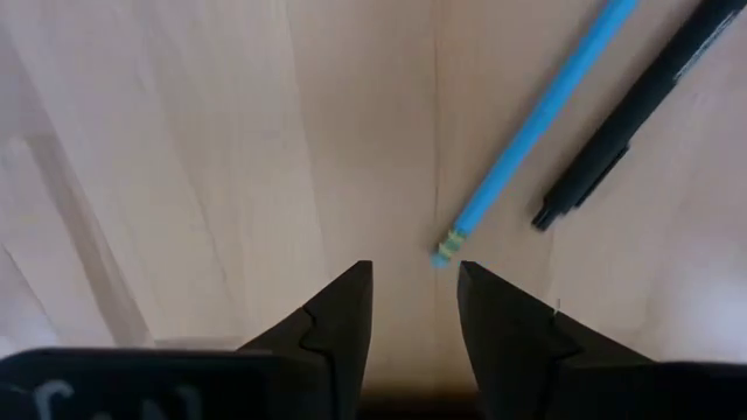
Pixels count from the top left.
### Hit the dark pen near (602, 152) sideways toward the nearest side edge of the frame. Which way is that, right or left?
right

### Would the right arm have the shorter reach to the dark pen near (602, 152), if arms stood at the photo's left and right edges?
yes

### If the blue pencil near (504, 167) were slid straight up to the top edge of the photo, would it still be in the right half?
yes

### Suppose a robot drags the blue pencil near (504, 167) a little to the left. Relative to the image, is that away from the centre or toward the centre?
toward the centre

